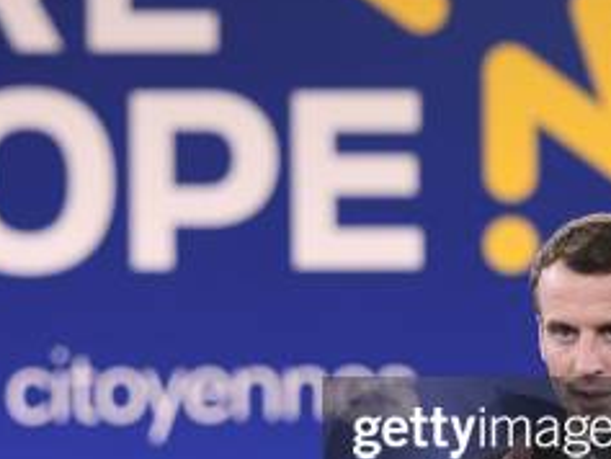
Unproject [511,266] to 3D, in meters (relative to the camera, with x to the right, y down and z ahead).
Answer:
(0.60, 0.11, 16.13)

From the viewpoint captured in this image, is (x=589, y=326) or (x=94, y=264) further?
(x=94, y=264)

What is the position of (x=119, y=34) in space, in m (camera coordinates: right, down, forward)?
(-0.53, -0.56, 15.94)

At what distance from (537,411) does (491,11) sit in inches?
429

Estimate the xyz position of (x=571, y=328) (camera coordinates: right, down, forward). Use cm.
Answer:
(26, 10, 538)

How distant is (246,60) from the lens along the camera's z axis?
16.0 meters

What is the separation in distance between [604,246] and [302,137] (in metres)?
10.5

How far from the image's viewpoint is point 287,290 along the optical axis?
632 inches

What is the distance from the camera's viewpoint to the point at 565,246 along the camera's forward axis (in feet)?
18.0

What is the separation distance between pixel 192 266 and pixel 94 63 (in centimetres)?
67

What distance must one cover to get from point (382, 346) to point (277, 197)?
0.53 meters

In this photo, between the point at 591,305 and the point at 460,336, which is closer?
the point at 591,305

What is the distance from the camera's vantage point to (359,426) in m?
5.28

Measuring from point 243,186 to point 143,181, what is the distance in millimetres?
295

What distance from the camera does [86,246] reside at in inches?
632

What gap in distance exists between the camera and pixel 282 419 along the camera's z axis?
16.0m

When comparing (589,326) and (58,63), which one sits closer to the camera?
(589,326)

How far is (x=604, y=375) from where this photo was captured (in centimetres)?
527

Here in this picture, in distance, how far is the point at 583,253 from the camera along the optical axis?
215 inches

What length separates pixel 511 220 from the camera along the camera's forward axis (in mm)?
16079

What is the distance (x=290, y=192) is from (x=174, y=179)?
1.10ft
